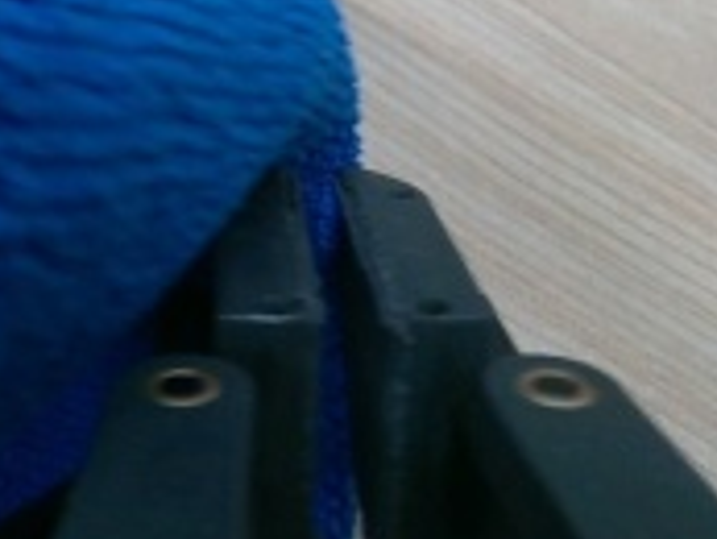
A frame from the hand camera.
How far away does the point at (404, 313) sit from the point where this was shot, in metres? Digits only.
0.077
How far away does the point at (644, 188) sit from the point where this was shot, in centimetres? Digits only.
15.8
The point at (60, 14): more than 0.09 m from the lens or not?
no
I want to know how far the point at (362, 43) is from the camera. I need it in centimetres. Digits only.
16.7
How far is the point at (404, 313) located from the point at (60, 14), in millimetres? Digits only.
37
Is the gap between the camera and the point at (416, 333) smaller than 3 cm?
no
